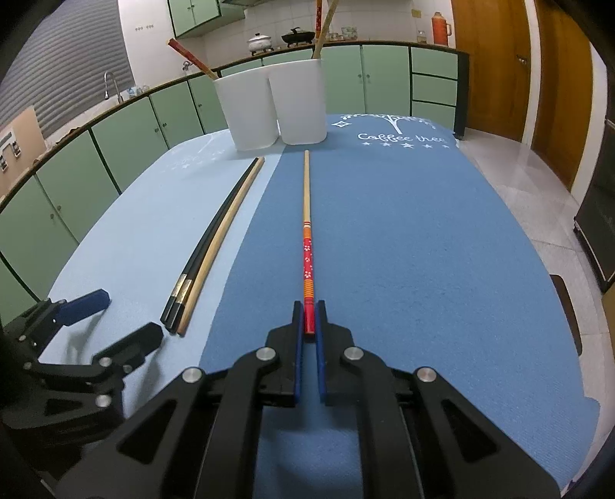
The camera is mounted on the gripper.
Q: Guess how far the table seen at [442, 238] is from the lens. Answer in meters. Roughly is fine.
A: 0.16 m
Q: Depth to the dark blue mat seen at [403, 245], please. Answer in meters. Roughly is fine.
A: 0.16 m
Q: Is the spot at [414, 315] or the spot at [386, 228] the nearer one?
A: the spot at [414, 315]
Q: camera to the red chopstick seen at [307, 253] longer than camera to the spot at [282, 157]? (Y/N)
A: N
